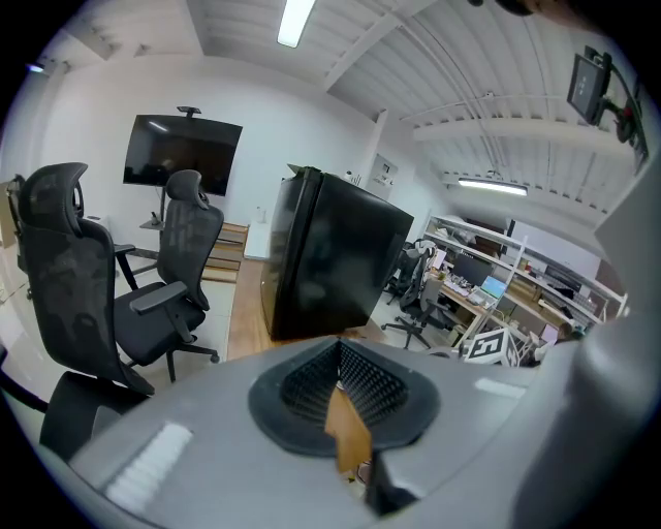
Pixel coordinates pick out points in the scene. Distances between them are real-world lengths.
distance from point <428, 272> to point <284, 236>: 162.0 cm.
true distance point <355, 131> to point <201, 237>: 228.1 cm.
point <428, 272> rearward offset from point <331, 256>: 111.7 cm.
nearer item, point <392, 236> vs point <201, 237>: Point <392, 236>.
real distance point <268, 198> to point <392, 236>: 173.9 cm.
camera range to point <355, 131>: 179.3 cm.
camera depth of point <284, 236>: 36.9 cm.
